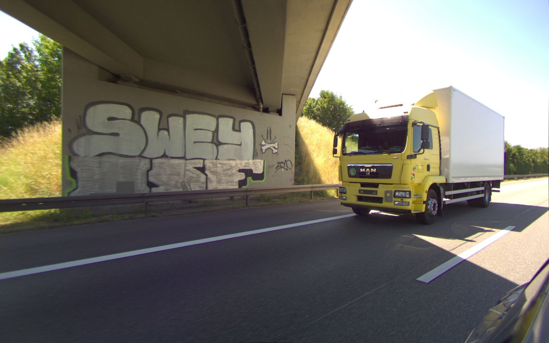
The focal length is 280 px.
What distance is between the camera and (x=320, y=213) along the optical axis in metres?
9.39

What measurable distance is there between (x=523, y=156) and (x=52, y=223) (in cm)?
8088

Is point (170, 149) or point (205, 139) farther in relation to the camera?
point (205, 139)

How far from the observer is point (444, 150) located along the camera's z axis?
29.1 feet

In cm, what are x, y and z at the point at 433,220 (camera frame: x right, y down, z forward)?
(451, 139, 786)

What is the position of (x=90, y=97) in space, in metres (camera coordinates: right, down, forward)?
(-6.82, -2.59, 10.72)

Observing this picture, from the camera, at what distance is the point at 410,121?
7429 millimetres

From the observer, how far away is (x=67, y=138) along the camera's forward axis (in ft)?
33.8

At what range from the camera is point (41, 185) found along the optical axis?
1060cm

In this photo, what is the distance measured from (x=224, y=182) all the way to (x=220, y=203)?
1671mm

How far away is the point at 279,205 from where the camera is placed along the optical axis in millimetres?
11615

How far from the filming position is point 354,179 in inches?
340

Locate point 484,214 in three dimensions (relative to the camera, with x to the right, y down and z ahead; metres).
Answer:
(7.04, 1.46, 9.36)

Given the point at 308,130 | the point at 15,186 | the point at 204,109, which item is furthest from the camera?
the point at 308,130

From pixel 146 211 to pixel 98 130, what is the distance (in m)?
3.56

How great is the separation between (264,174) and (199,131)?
4575 mm

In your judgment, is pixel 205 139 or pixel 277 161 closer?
pixel 205 139

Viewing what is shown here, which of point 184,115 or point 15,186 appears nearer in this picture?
point 15,186

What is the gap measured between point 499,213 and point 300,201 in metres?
7.08

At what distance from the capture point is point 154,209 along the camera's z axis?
11421 mm

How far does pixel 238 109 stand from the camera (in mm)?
15042

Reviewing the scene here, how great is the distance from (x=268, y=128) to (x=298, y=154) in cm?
731

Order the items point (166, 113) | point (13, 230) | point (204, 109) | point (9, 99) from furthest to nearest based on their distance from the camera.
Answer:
point (9, 99), point (204, 109), point (166, 113), point (13, 230)
